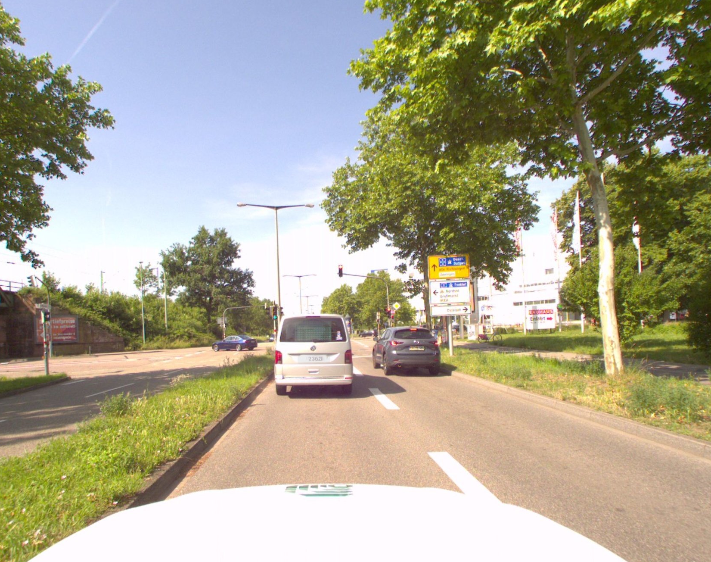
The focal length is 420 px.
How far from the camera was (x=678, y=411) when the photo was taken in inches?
255

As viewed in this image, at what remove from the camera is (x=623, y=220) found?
524 inches

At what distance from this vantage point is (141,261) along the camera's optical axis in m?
46.6

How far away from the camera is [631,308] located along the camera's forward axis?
20.8 metres

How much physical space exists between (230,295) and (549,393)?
72.7m

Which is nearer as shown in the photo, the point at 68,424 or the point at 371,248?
the point at 68,424

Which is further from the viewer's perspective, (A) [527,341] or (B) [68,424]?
(A) [527,341]

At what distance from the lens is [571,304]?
909 inches

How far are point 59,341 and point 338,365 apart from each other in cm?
4318

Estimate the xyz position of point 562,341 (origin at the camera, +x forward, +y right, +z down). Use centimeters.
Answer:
(2805, 1305, 392)

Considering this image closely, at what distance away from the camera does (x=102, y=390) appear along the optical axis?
12.2 metres

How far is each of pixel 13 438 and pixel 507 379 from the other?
10595mm

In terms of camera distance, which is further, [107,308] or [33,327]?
[107,308]

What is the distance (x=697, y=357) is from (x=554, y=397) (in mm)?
11253

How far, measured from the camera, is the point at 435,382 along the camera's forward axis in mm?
11982

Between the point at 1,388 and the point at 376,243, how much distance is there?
20299 millimetres

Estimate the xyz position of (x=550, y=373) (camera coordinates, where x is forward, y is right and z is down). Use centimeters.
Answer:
(1242, 550, 266)

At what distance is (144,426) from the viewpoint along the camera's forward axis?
541 centimetres

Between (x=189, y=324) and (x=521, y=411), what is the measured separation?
6104 cm

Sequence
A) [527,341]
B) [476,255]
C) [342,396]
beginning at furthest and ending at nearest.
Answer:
[527,341] → [476,255] → [342,396]

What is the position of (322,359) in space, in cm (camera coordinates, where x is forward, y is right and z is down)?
(917, -77, 172)

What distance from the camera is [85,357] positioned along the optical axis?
34.3 meters

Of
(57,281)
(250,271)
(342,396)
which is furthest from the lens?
(250,271)
